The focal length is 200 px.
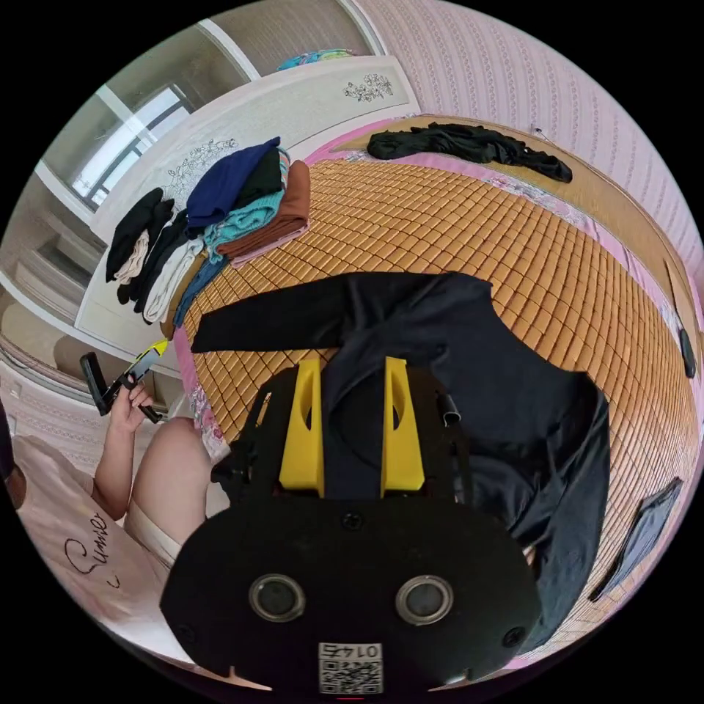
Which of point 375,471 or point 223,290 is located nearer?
point 375,471

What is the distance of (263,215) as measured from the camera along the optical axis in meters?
0.374

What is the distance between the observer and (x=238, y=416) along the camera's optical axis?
341 millimetres

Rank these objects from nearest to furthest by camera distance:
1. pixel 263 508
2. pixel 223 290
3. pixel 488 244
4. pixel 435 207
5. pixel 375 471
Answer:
pixel 263 508 < pixel 375 471 < pixel 488 244 < pixel 435 207 < pixel 223 290

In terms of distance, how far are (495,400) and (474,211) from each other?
0.404 metres

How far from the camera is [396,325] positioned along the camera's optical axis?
286mm

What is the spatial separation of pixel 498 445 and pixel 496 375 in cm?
9.4

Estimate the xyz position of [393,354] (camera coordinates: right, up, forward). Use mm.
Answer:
(54, 5, 278)

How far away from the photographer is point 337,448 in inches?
10.18

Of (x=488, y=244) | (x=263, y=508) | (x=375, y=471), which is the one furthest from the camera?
(x=488, y=244)

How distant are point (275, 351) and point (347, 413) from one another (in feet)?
0.603

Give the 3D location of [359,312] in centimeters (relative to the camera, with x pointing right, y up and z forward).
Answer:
(0.9, 7.2, 32.3)

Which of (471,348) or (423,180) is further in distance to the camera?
(423,180)

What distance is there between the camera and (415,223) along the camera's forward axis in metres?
0.366

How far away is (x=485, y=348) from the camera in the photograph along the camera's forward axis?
0.254 meters

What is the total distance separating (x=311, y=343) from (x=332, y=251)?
0.708 ft

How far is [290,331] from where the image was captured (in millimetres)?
364

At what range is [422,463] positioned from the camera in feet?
0.207

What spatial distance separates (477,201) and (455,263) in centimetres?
23.7

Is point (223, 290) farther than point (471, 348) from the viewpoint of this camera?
Yes

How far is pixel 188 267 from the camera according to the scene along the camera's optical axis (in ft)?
1.566

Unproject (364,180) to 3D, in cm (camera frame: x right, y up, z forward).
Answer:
(3.2, 55.0, 49.7)

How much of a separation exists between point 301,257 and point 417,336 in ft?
1.082
